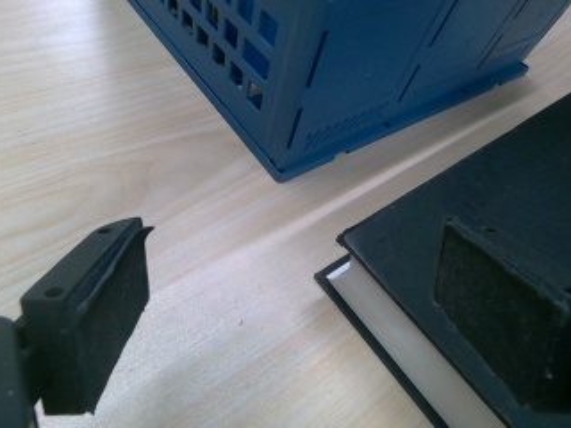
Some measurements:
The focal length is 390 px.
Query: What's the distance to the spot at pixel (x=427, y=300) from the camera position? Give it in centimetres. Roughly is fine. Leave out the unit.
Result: 14
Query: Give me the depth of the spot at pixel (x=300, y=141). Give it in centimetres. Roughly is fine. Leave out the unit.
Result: 19
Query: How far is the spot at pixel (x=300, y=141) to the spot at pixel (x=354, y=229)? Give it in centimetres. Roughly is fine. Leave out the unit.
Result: 6
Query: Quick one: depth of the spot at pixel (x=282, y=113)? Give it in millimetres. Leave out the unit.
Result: 175
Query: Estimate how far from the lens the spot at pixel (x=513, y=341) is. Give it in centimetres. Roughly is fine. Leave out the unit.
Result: 8
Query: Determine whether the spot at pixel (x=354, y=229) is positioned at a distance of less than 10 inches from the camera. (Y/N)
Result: Y
